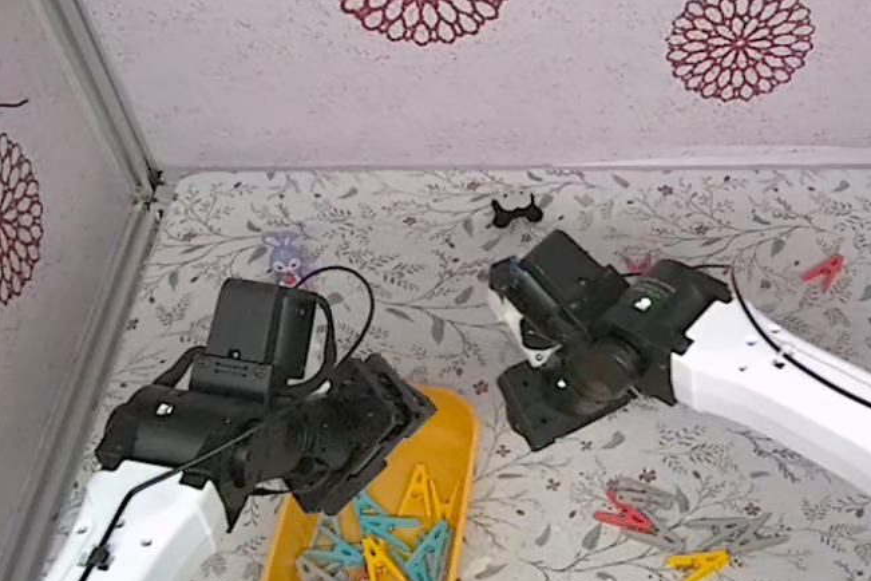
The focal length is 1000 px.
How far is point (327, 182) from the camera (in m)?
1.234
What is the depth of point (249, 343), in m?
0.604
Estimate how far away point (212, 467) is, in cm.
52.3
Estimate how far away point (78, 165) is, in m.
1.140
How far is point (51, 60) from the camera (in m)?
1.090
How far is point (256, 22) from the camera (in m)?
1.110
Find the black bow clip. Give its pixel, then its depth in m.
(533, 212), 1.199 m
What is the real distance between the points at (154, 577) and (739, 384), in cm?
32.9
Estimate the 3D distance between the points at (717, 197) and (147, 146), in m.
0.713
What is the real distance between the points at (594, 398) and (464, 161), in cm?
61.6
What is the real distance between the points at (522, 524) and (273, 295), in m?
0.431
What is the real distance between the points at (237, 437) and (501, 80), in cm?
72.3
